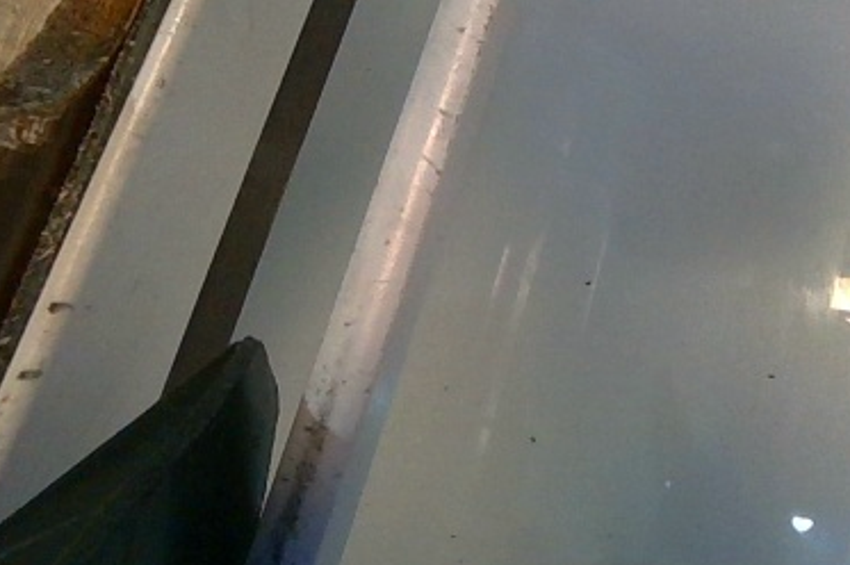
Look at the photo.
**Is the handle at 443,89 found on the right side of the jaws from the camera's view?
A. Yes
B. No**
B. No

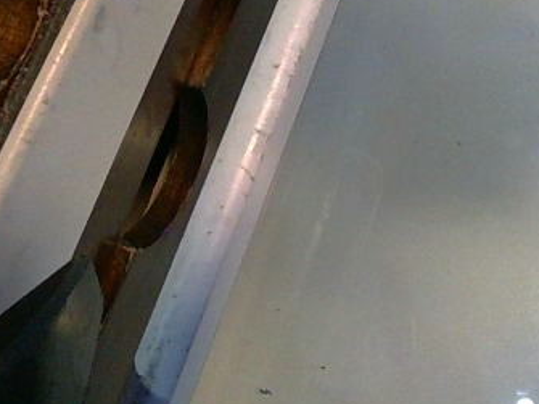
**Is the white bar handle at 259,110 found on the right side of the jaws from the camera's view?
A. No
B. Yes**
A. No

